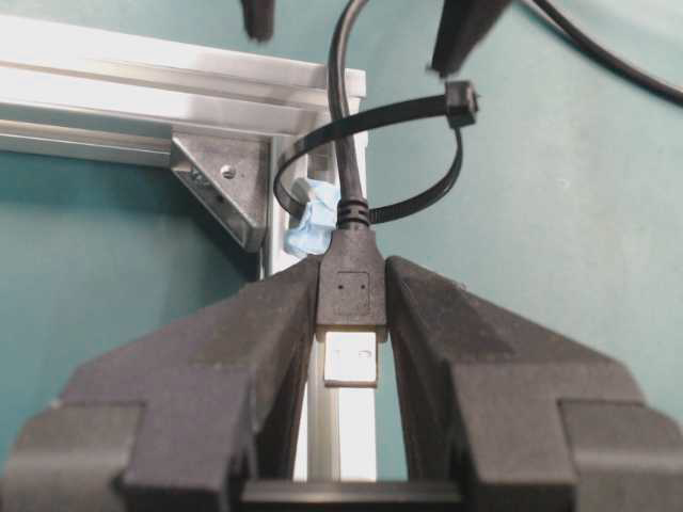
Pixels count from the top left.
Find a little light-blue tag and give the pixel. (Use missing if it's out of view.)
column 313, row 219
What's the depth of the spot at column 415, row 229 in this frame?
approximately 23.9 centimetres
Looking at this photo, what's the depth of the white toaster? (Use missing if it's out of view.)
missing
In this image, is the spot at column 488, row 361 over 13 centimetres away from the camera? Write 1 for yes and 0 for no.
0
